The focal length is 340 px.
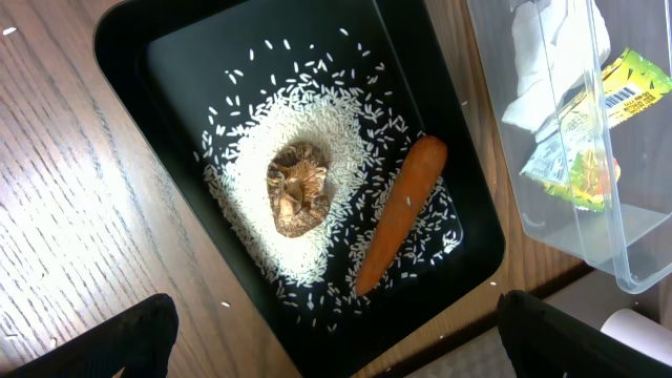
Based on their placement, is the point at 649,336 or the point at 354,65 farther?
the point at 649,336

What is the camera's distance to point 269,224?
0.248 metres

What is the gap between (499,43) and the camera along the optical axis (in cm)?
26.3

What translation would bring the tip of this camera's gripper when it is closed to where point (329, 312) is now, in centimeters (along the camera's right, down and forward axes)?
(-0.7, 6.6, 18.3)

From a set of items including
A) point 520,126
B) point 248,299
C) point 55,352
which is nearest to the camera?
point 55,352

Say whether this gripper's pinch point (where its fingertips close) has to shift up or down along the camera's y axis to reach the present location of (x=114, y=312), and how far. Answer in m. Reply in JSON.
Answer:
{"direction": "down", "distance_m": 0.050}

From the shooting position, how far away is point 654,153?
31.6 cm

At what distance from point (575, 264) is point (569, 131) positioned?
202 millimetres

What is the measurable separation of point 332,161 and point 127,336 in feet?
0.633

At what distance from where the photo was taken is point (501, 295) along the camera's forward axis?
13.35 inches

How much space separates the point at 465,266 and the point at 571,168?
0.373ft

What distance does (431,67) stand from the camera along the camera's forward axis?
0.784 ft

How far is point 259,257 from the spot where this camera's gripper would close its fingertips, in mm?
165

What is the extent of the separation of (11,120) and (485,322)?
0.403 metres

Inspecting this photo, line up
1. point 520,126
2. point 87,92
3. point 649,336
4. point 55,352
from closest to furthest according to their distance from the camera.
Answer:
point 55,352, point 87,92, point 520,126, point 649,336

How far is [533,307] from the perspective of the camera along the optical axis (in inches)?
3.19

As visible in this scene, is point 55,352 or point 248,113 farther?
point 248,113

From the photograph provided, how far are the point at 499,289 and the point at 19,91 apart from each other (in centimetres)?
40.2

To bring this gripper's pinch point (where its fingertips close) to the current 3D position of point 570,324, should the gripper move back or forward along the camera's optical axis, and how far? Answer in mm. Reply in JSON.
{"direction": "back", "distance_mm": 24}

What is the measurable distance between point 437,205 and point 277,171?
0.476 feet

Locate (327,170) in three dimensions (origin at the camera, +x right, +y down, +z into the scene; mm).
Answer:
(-8, -14, 254)

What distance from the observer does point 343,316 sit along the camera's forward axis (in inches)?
11.16

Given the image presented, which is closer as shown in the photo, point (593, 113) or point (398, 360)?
point (593, 113)

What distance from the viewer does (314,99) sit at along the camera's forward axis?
24.2 centimetres

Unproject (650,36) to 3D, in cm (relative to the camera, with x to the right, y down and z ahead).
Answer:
(24.5, -12.1, 26.6)

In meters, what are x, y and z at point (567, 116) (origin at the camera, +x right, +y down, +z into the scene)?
(0.157, -0.051, 0.232)

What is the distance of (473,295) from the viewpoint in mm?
328
